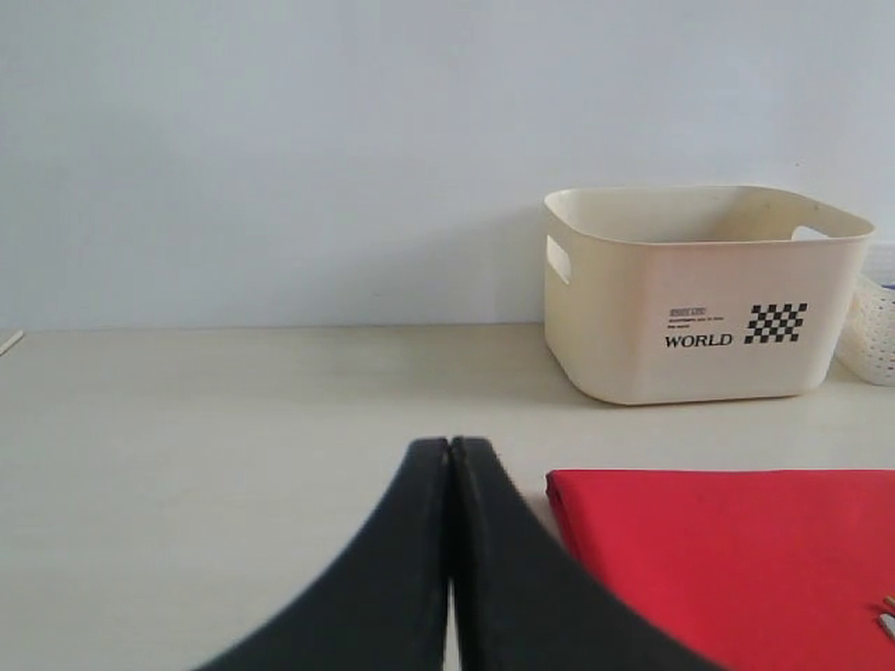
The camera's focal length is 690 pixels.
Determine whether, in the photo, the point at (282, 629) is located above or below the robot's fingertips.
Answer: below
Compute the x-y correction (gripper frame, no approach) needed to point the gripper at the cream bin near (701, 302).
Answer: 7.6 in to the right, 4.4 in down
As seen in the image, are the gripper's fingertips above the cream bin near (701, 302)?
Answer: no
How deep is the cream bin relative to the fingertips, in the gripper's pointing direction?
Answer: roughly 15.4 in
